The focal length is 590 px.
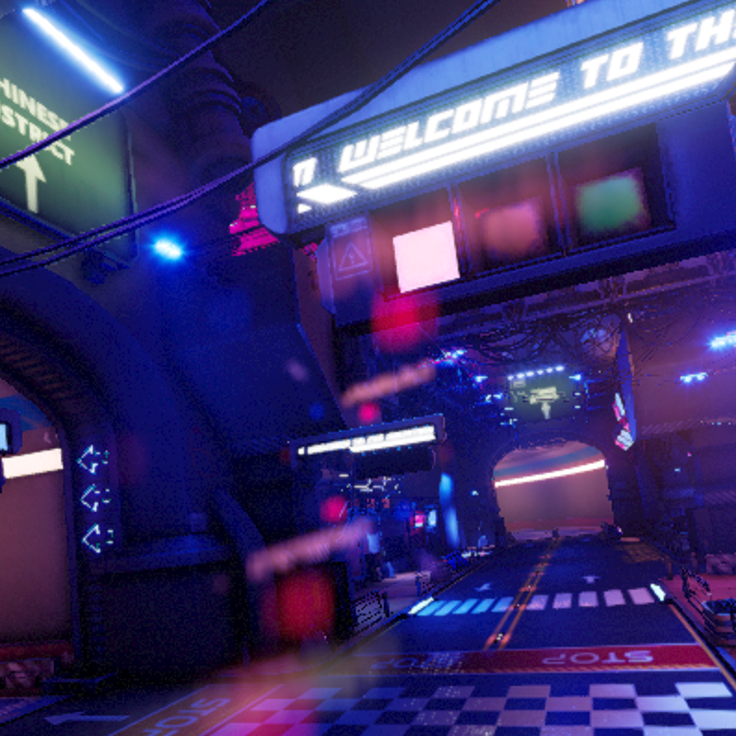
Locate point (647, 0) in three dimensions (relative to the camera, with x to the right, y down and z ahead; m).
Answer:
(1.65, -2.13, 3.93)

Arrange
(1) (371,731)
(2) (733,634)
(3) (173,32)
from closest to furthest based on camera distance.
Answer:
(1) (371,731) → (2) (733,634) → (3) (173,32)

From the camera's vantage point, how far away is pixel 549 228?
393 centimetres

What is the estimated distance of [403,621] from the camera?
24.0 metres

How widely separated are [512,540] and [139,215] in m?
68.8

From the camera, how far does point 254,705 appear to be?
14.3 m

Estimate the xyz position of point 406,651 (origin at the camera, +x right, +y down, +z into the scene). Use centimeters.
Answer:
(129, 946, 1852)

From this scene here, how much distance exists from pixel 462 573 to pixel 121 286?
1140 inches

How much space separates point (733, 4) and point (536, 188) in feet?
4.59

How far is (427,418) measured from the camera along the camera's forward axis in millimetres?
18462

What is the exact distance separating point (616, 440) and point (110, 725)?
55910mm

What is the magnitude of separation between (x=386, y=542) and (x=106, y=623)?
89.1ft

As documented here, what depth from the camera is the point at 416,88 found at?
436 cm

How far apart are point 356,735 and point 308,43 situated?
8564cm

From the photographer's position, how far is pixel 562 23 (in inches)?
161

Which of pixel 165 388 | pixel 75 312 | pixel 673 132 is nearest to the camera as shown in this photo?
pixel 673 132

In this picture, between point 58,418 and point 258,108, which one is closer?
point 58,418

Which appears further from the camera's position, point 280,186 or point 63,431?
point 63,431

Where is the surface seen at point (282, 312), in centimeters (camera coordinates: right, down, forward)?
(-273, -161, 1925)

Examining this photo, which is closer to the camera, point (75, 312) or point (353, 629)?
point (75, 312)

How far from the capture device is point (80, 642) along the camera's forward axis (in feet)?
63.7

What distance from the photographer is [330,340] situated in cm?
2114

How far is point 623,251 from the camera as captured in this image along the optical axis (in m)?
3.66
